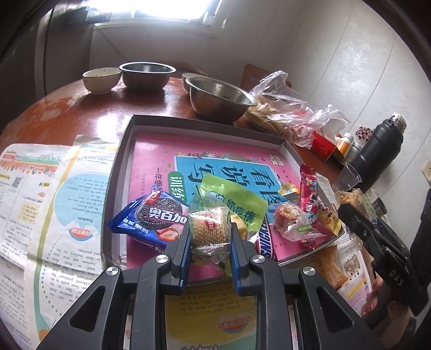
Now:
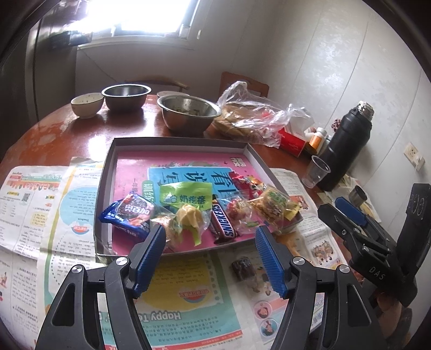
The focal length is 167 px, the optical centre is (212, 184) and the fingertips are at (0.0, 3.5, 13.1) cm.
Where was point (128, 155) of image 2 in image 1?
[149, 138]
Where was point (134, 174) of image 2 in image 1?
[157, 162]
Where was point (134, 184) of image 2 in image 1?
[157, 175]
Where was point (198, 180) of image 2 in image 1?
[237, 177]
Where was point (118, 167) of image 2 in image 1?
[137, 151]
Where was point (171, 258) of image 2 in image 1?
[209, 281]
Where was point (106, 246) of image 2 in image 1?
[117, 262]
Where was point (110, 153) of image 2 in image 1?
[127, 132]
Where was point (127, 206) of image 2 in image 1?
[152, 209]
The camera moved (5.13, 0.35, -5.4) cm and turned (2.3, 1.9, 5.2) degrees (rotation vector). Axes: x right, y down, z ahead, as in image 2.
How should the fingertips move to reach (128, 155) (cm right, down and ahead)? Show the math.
Match in image 1: (149, 138)
Lens distortion: too large to triangulate
Estimated depth ≈ 28.1 cm
Right of the camera ≈ -15.7 cm
Down from the camera ≈ -5.4 cm
Offset = (right, down, depth) − fingertips = (-15.7, -5.4, 28.1) − (0.0, 3.5, 13.1) = (-15.7, -8.9, 15.0) cm
Between the fingers? no
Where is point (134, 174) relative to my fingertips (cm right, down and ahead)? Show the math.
Match in image 1: (157, 162)
Lens distortion: too large to triangulate
Estimated depth ≈ 25.8 cm
Right of the camera ≈ -13.0 cm
Down from the camera ≈ -1.7 cm
Offset = (right, down, depth) − fingertips = (-13.0, -1.7, 25.8) − (0.0, 3.5, 13.1) = (-13.0, -5.2, 12.7) cm
Between the fingers? no
